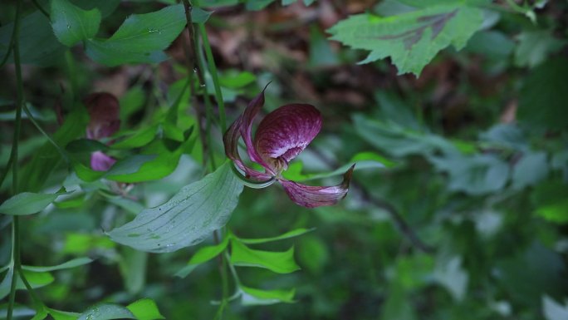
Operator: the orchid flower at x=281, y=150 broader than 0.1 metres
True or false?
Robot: false
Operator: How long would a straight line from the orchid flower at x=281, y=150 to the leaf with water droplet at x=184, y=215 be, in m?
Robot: 0.069
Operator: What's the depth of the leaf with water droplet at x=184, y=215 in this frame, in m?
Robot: 0.462
